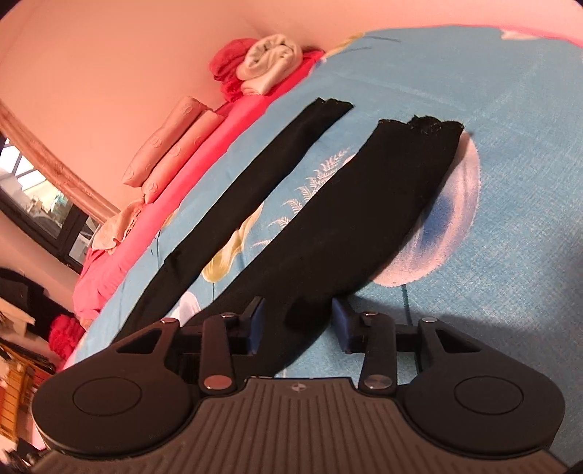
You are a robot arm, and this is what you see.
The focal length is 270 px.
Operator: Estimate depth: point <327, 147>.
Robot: 29.5 cm
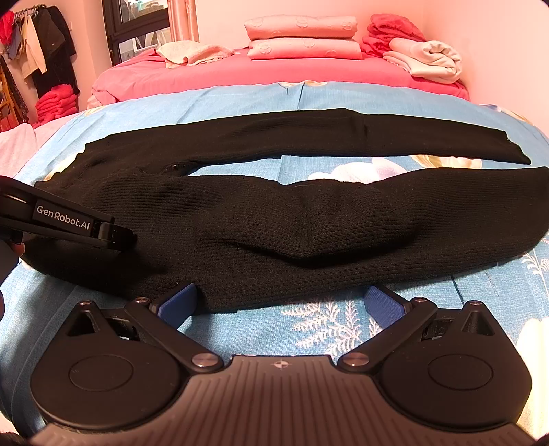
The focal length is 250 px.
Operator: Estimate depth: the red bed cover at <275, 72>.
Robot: 85.4 cm
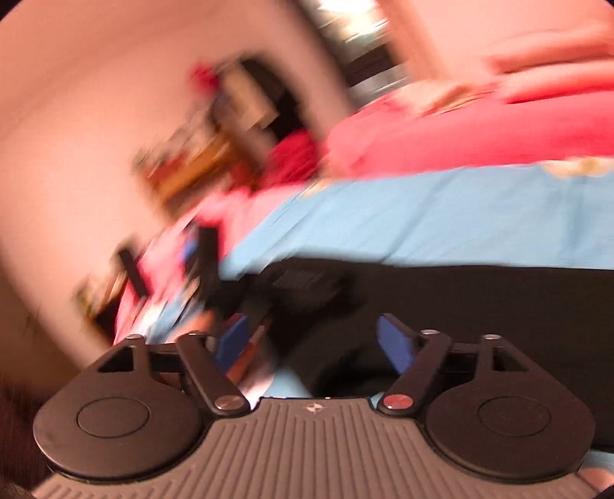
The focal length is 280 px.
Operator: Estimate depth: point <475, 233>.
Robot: 28.0 cm
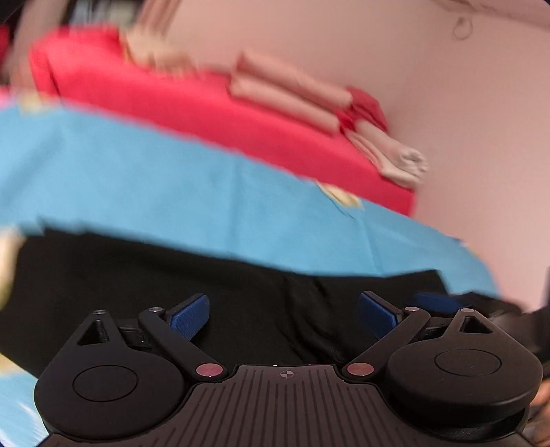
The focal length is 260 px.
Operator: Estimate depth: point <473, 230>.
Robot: 85.1 cm
